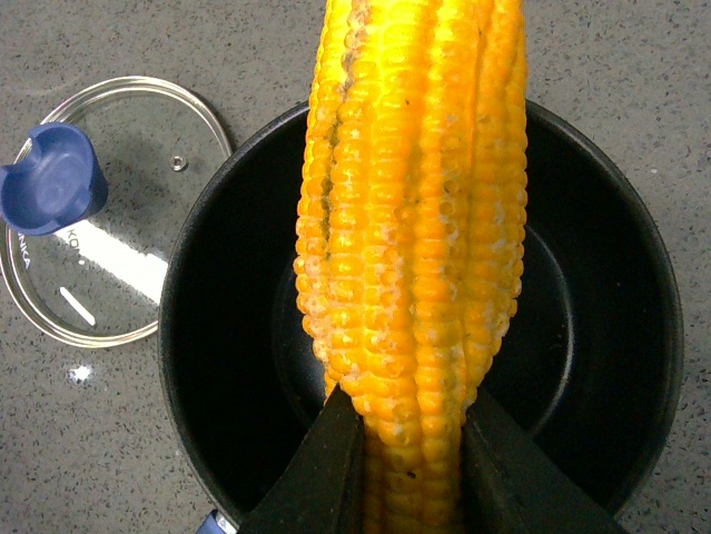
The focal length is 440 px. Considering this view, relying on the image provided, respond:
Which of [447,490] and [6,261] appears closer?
[447,490]

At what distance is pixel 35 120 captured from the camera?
0.305m

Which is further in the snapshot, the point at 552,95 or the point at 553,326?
the point at 552,95

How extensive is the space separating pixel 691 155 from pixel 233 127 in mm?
240

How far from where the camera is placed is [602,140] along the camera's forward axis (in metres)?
0.217

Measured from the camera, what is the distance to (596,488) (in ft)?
0.435

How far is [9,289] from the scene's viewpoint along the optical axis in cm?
27.0

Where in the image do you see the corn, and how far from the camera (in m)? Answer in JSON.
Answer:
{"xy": [411, 221], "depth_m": 0.079}

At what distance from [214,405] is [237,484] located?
0.032 meters

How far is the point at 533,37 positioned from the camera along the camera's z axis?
0.233 metres

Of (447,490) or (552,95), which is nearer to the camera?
(447,490)

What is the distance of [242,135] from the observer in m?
0.262

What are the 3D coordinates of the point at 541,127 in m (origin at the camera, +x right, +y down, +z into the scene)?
(0.058, -0.043, 0.137)

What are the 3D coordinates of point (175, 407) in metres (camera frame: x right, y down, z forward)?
(-0.063, 0.050, 0.154)

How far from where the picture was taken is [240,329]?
20.4 centimetres

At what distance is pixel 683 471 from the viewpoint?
7.38 inches

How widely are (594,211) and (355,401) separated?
116mm

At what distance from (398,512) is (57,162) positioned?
0.775 feet
